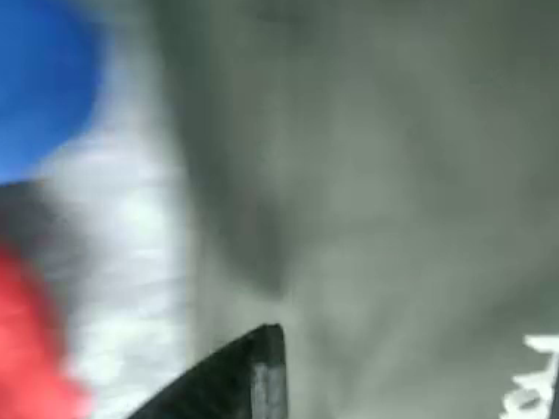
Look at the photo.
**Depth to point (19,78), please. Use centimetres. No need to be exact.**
Close to 9 centimetres.

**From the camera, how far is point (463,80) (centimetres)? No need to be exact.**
It's about 13 centimetres away.

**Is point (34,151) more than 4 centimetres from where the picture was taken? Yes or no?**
Yes.

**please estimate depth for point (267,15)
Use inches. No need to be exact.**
About 5 inches from the camera.

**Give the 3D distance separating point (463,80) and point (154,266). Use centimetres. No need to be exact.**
Close to 8 centimetres.

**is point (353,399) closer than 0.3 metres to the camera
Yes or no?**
Yes.

